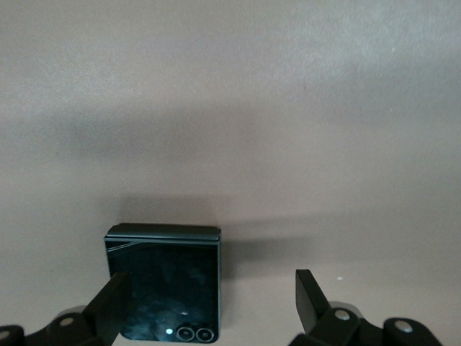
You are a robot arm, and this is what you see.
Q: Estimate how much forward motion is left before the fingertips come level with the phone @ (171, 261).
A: about 0.6 cm
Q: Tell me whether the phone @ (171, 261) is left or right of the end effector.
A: left
